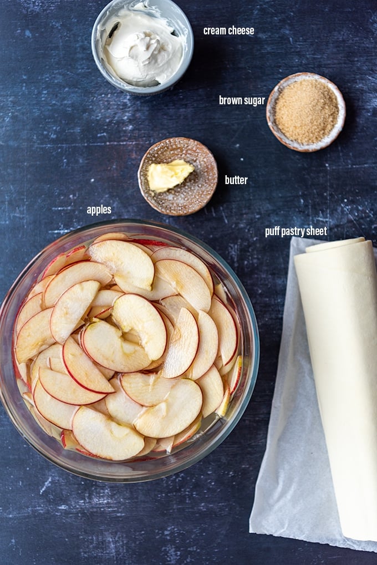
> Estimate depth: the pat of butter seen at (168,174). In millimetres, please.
791 mm.
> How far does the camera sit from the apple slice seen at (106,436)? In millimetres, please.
711 mm.
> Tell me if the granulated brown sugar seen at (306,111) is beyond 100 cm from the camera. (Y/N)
N.
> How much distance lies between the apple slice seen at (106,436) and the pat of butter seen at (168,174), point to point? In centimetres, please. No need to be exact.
25 cm.
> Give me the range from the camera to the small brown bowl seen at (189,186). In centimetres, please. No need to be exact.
80 cm.
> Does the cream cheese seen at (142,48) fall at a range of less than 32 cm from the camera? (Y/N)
N.
